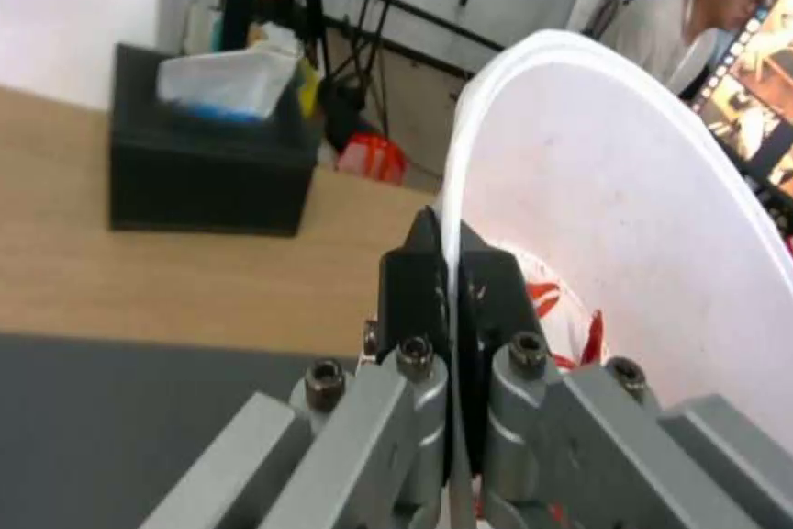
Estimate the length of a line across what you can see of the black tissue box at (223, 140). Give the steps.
Real size: about 20.6 cm
Opposite edges: (110, 136), (318, 144)
Size in the image = sqrt((318 - 110)^2 + (144 - 136)^2) = 208 px
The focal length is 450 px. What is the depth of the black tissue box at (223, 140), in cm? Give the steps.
Distance from the camera = focal length * real size / size in the image = 450 * 20.6 / 208 = 44.6 cm
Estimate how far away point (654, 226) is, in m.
0.216
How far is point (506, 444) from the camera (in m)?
0.091
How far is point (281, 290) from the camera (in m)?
0.503
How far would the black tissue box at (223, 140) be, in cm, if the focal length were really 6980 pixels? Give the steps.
Distance from the camera = focal length * real size / size in the image = 6980 * 20.6 / 208 = 691.3 cm
